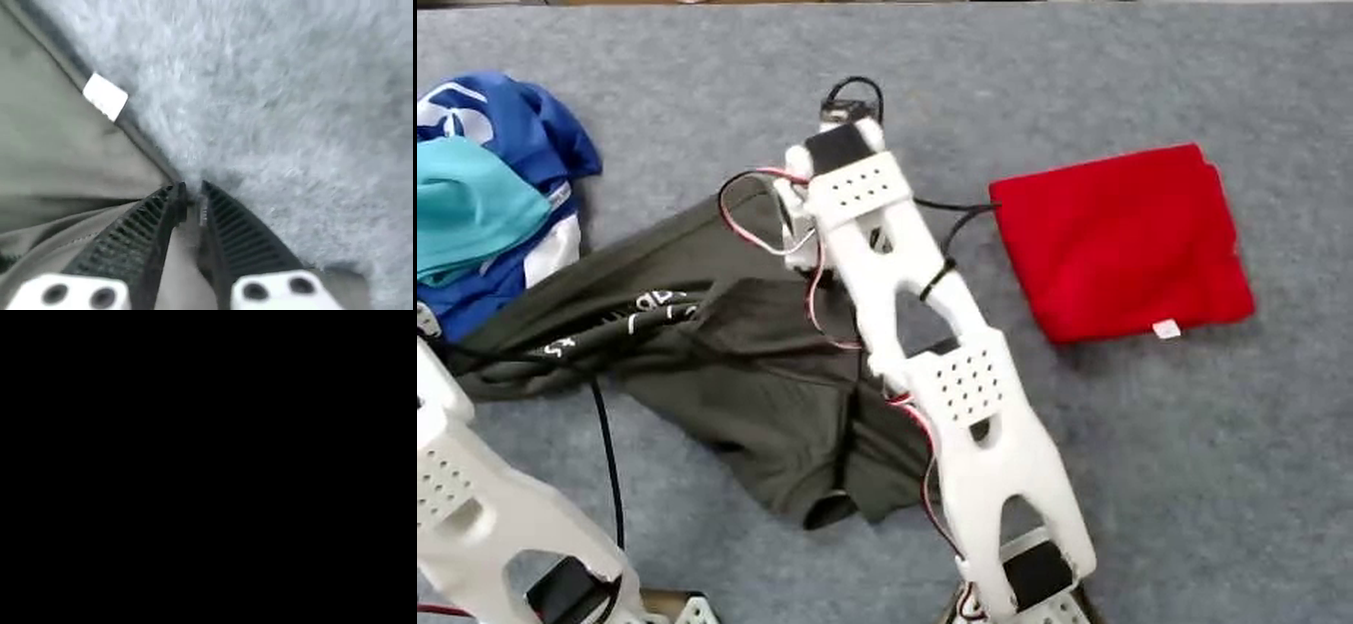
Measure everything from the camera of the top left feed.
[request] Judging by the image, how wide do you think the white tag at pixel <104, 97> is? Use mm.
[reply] 12 mm
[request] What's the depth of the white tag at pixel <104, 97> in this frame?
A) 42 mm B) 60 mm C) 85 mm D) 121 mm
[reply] D
